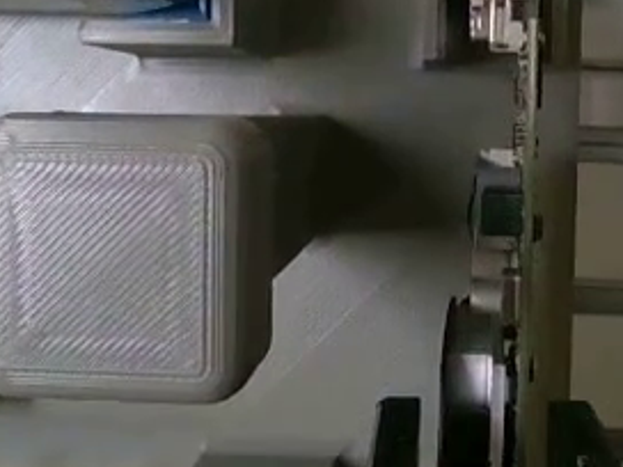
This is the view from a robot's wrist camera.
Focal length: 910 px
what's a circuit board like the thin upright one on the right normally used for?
it holds electronic parts and connects them together so a device can work.
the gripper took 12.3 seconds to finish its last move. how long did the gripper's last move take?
12.3 seconds
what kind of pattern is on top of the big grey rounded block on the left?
it has fine diagonal lines with a border of lines running around the edge.
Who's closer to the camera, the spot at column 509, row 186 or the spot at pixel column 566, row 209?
spot at column 509, row 186
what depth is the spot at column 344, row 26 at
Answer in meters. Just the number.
0.223
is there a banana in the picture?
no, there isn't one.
